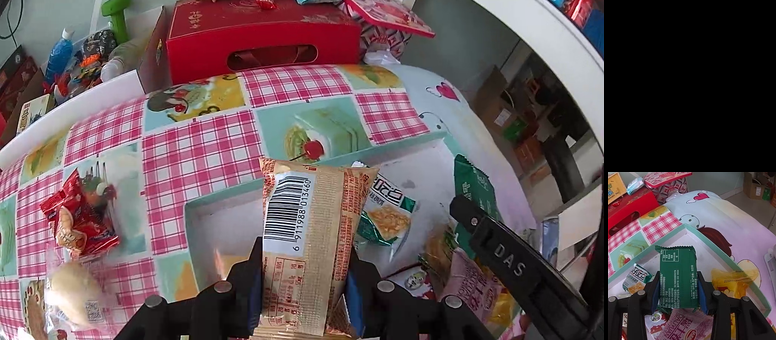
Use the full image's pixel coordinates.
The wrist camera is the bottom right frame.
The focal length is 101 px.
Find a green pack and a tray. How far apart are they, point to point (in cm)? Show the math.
Green pack: at (678, 276), depth ≈ 10.4 cm
Tray: at (724, 255), depth ≈ 15.3 cm
Gap in the image plane ≈ 7.7 cm
Depth gap = 15.3 − 10.4 = 4.9 cm
Straight-line distance = √(gap in the image plane² + depth gap²) = √(7.7² + 4.9²) = 9.1 cm
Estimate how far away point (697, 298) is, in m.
0.091
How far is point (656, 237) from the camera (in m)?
0.252
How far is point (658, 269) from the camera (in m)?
0.198
